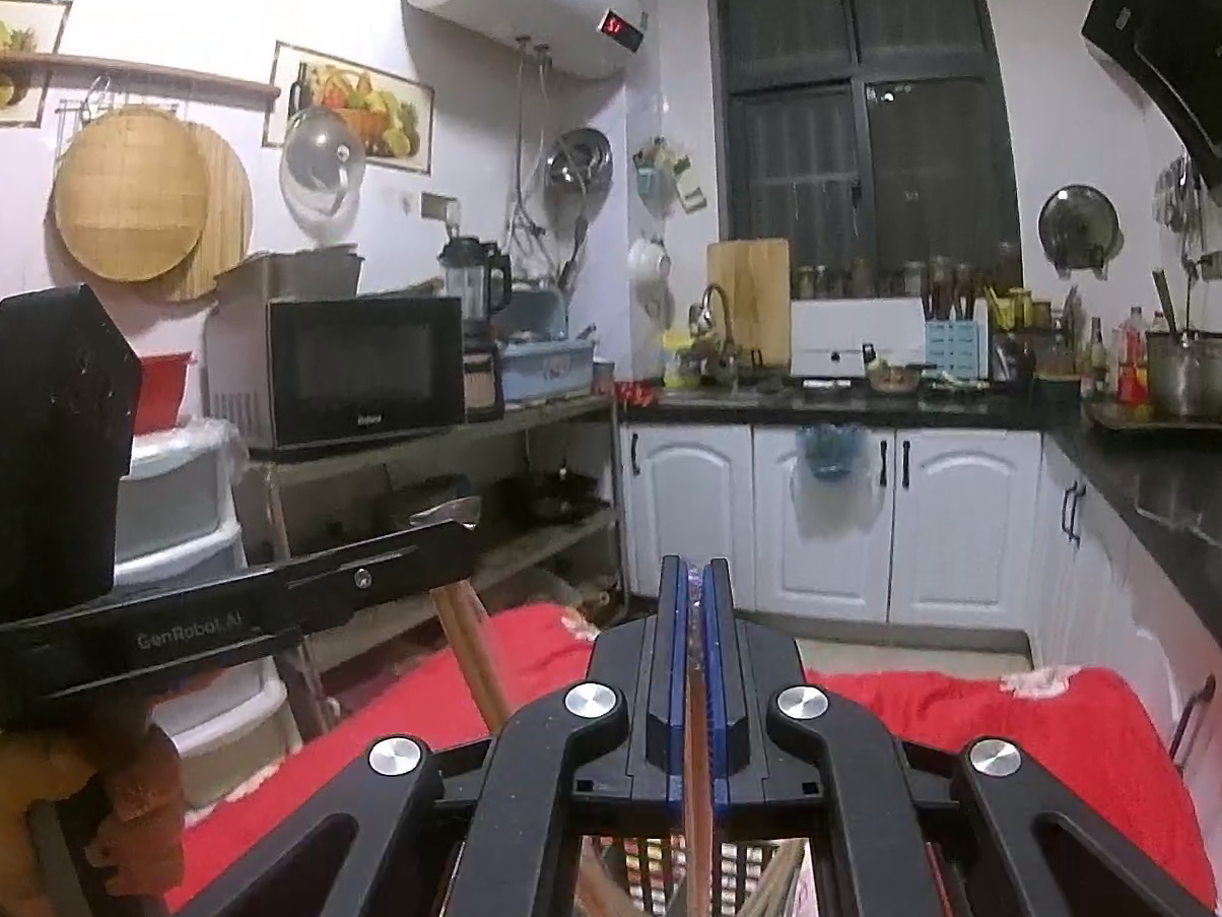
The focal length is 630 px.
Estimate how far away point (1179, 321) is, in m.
1.539
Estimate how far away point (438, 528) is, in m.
0.174
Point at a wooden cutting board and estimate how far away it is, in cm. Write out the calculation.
Pixel: (751, 268)
Edges: (748, 240), (748, 357)
Size in pixels = 357 - 240 = 117 px
True size: about 45.1 cm
Distance = focal length * true size / size in pixels = 630 * 45.1 / 117 = 242.8 cm
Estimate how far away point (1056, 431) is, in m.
1.298
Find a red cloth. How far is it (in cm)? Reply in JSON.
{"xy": [1090, 735], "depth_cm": 44.8}
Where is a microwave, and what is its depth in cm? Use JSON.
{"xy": [306, 374], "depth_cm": 94.6}
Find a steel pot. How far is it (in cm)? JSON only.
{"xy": [1192, 365], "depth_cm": 97.6}
